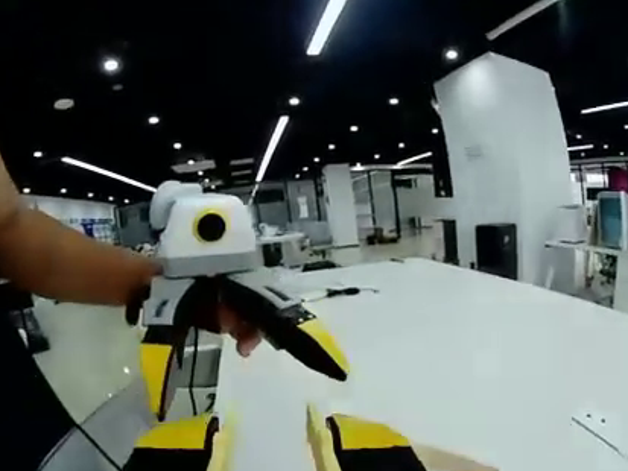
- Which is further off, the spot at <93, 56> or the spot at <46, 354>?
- the spot at <46, 354>
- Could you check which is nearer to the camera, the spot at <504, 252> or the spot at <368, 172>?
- the spot at <504, 252>
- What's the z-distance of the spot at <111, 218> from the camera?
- 5.92m
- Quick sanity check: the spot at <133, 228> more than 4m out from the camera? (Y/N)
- Y
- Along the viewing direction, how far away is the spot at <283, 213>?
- 6.30m
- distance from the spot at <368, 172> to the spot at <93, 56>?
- 5.13m
